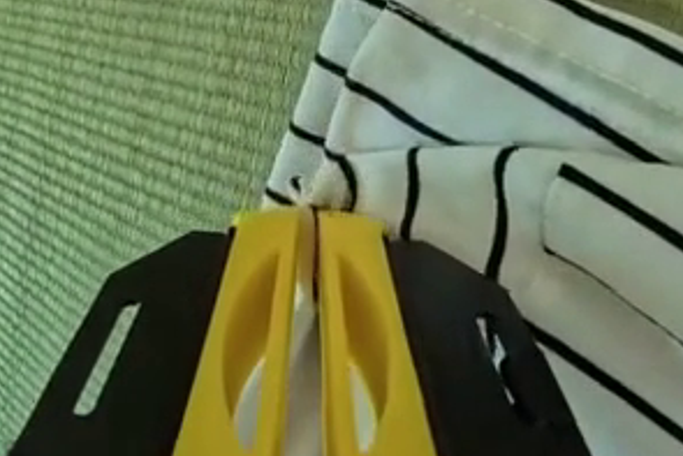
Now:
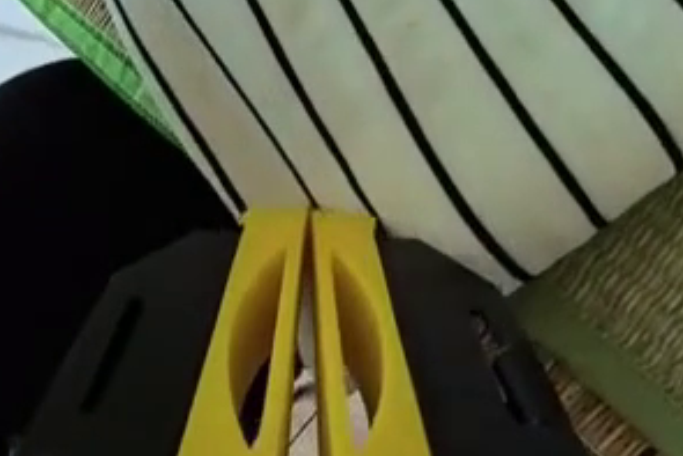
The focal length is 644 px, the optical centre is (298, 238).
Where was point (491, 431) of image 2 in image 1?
on the gripper
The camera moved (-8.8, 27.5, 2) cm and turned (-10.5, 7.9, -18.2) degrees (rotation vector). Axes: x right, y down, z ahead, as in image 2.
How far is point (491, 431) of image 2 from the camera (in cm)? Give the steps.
Same point in image 1: it moves with the camera, so can't triangulate
Depth ~ 7.8 cm
